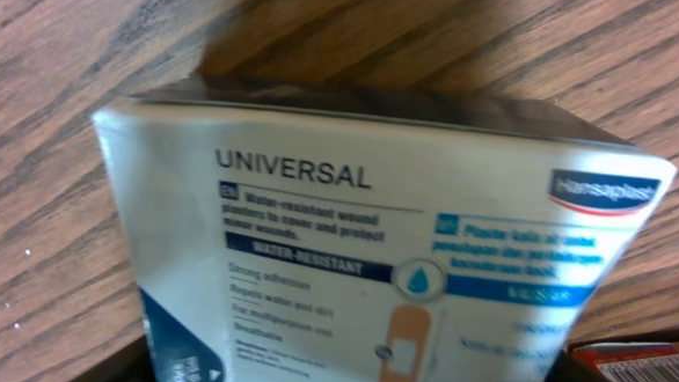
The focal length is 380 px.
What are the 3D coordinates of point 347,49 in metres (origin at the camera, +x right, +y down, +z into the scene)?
(0.002, -0.030, 0.081)

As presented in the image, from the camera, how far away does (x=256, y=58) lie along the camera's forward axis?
8.1cm

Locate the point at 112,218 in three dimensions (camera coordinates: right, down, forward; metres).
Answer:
(-0.058, 0.007, 0.095)

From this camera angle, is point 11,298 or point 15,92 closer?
point 15,92

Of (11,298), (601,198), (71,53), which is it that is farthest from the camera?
(11,298)

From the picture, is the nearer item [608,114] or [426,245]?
[426,245]

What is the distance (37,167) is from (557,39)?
0.123 meters

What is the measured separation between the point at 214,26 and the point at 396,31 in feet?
0.125

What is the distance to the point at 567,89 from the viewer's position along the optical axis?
0.088 metres

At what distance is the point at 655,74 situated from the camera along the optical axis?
87mm

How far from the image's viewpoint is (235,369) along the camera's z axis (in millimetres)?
71

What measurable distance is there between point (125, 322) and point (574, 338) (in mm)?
143

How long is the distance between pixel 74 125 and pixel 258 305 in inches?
2.43

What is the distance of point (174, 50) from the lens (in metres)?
0.079

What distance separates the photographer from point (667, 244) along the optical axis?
0.110 meters

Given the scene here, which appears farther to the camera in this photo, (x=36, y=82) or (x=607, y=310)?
(x=607, y=310)

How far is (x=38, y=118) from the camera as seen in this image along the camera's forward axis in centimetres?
8.3

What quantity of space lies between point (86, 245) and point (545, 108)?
11.8 cm

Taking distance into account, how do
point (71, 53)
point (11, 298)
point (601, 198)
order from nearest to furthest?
1. point (601, 198)
2. point (71, 53)
3. point (11, 298)

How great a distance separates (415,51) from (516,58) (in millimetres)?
23

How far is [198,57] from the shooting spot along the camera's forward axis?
8.0 cm

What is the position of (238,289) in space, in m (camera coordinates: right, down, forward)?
(-0.017, 0.016, 0.061)

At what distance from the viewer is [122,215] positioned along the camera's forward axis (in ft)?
0.185
